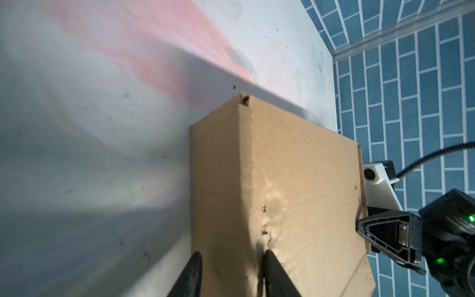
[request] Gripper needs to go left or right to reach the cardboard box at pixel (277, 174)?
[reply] right
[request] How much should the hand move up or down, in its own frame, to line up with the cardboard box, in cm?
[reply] up by 3.3
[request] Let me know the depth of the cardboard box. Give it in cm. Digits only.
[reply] 10.7
